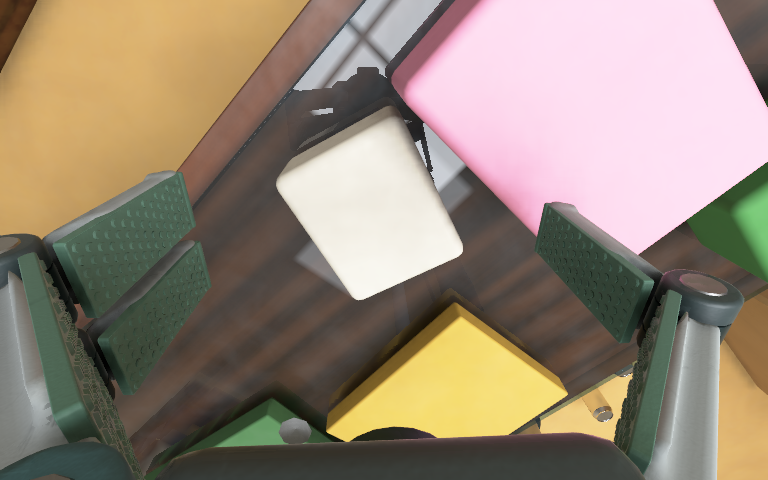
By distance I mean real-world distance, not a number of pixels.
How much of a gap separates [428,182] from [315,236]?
91mm

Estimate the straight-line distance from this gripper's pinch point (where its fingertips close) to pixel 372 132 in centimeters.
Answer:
8.8

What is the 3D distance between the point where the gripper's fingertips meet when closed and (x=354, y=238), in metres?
0.094

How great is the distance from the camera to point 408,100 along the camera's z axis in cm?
18.1

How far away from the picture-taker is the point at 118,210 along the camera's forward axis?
0.119 m

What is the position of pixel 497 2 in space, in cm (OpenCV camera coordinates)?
(5.0, -10.6, 16.1)

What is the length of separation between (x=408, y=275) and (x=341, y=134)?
11.9 cm

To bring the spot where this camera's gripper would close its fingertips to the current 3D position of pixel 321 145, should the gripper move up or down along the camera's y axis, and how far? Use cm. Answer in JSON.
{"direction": "up", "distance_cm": 6.6}

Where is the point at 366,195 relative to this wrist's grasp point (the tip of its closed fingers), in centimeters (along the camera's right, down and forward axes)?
(-0.6, -2.6, 7.7)

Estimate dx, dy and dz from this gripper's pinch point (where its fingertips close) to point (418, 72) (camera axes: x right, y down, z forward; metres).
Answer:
(0.023, -0.077, 0.001)

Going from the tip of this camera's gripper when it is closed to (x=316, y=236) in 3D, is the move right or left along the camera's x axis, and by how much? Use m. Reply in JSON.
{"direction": "left", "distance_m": 0.044}

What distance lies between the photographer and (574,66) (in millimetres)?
174

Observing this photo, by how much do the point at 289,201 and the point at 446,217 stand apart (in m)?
0.113

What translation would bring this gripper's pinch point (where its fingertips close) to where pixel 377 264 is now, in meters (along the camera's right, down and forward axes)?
(0.001, 0.024, 0.104)

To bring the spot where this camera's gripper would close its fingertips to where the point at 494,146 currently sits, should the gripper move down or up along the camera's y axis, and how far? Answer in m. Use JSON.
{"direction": "up", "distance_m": 0.044}

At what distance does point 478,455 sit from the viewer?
2.3 centimetres

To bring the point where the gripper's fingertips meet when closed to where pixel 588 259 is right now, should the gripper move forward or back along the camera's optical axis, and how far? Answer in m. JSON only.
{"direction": "back", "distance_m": 0.035}

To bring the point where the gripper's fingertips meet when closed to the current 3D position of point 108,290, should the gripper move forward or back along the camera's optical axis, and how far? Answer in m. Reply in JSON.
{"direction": "back", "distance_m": 0.062}

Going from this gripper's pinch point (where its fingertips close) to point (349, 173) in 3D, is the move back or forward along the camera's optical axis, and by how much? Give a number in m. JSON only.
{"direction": "forward", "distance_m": 0.069}

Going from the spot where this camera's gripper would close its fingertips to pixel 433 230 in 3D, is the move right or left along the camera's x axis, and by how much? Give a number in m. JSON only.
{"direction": "right", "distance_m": 0.042}
